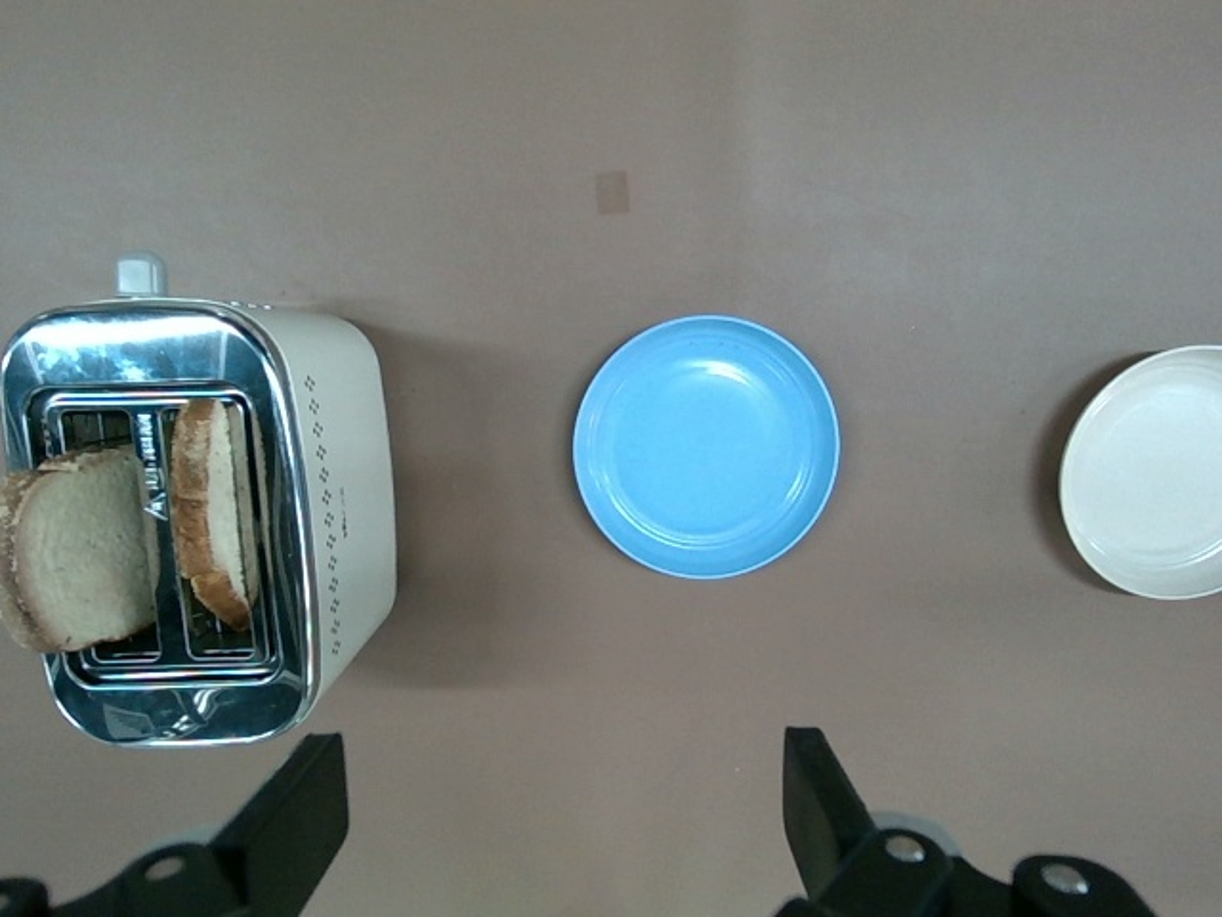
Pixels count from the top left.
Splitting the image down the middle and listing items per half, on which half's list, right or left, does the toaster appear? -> Left.
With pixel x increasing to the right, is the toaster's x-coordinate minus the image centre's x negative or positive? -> Negative.
